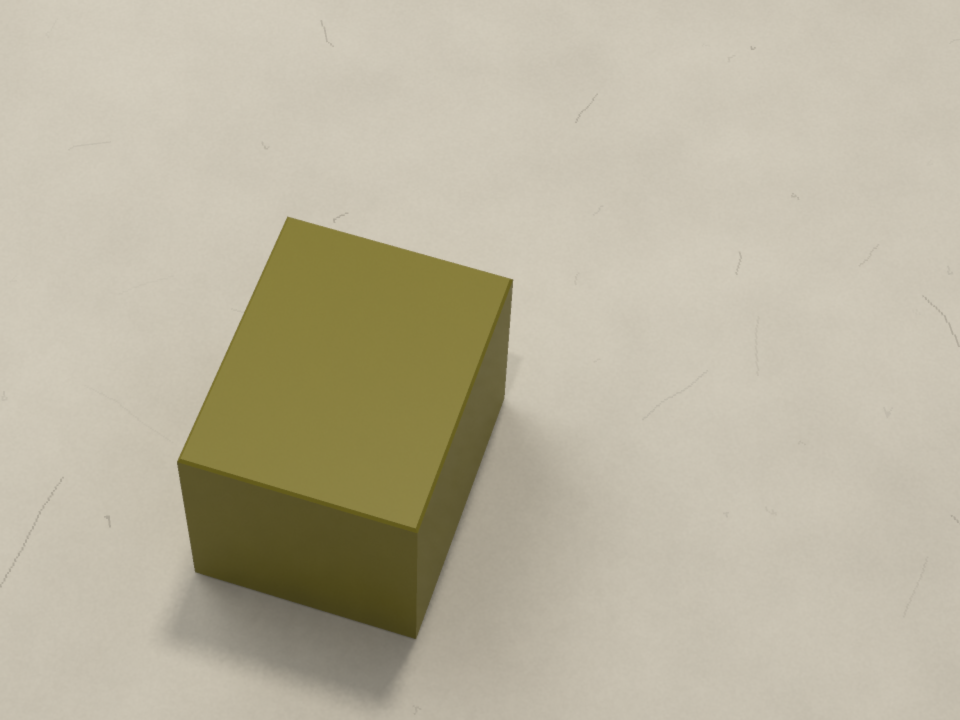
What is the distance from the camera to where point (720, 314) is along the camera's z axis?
19.15 inches

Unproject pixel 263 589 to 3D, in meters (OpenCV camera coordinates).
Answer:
(-0.042, 0.045, 0.446)

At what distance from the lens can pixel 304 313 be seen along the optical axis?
16.92 inches

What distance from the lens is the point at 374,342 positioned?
0.427m

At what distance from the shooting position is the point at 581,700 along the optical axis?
0.438 metres

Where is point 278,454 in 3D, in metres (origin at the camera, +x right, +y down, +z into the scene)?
(-0.036, 0.017, 0.413)

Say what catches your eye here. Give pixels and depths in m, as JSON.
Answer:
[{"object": "block", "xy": [347, 426], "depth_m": 0.417}]

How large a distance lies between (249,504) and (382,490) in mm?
26

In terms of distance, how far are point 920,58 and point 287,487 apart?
20.1 centimetres

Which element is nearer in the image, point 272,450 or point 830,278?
point 272,450

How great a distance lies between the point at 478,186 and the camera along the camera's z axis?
50.3cm

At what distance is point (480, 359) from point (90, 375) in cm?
9.4

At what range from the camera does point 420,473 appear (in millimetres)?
412

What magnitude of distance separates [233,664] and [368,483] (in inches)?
2.13

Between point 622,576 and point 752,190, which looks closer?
point 622,576

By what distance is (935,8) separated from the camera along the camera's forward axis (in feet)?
1.753

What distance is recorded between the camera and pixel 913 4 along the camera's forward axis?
0.535m

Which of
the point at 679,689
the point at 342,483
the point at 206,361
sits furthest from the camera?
the point at 206,361
